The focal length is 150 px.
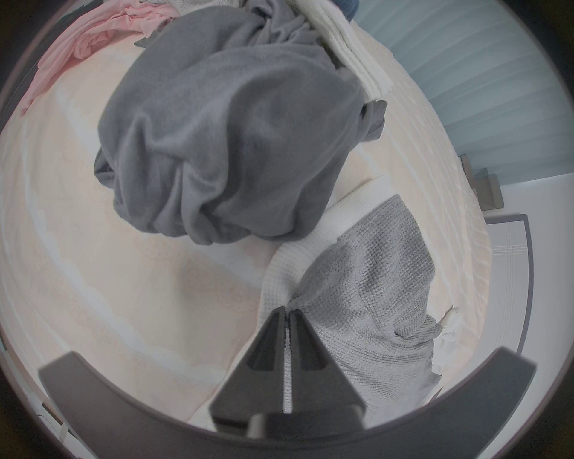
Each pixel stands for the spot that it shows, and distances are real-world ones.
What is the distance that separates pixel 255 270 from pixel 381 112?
0.190 metres

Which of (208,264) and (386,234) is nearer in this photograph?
(208,264)

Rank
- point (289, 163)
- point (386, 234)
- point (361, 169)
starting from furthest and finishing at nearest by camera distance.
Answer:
point (361, 169) > point (386, 234) > point (289, 163)

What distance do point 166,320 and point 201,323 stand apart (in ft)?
0.070

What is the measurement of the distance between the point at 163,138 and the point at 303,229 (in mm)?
81

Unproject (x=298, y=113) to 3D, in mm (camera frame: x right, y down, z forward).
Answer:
(5, -46, 52)

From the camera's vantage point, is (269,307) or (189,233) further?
(269,307)

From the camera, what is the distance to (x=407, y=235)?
0.356ft

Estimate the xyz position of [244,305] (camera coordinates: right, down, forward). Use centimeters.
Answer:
(-2.5, 4.5, 8.6)

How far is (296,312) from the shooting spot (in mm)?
83

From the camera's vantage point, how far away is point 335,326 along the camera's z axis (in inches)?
3.89

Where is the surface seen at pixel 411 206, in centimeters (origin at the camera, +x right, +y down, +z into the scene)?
(16.8, -3.0, 17.2)

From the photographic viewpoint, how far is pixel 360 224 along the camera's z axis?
0.352ft

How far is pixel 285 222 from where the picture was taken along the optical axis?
3.32 inches

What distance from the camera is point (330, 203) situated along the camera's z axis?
0.112m

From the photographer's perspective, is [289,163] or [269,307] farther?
[269,307]

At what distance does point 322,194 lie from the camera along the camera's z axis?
8.8cm

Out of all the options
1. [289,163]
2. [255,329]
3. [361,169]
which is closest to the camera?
[289,163]

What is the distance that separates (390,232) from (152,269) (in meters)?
0.162

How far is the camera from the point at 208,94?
0.036 m

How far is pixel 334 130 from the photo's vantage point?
6.4 cm

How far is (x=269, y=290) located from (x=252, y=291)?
0.010 metres

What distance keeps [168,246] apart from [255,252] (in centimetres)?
5.1
